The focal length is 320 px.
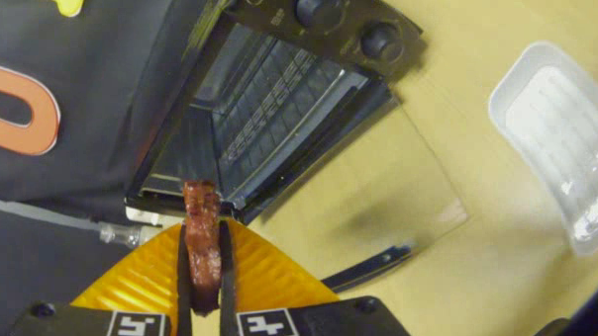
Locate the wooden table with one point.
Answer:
(564, 6)

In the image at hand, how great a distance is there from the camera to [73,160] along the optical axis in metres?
0.633

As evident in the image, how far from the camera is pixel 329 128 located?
33.3cm

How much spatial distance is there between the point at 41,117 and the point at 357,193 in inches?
26.02

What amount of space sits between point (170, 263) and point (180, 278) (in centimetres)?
1.1

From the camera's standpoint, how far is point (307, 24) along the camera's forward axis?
0.668ft

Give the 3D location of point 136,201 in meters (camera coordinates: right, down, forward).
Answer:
(-0.176, 0.050, 0.323)

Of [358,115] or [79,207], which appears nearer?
[358,115]

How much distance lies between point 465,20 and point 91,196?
2.977 feet

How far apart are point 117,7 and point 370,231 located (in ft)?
1.825

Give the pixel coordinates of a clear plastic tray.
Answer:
(568,144)

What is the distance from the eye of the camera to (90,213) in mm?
788

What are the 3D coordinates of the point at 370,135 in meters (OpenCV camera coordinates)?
(0.078, -0.036, 0.335)

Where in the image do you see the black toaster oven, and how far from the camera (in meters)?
(276, 75), 0.400 meters

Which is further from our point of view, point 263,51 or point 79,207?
point 79,207

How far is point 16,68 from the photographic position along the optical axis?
421 mm

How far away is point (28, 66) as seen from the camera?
43.0cm

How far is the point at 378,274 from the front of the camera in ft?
0.873

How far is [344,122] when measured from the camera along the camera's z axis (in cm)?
32.3

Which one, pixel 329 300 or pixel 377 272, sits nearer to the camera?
pixel 329 300
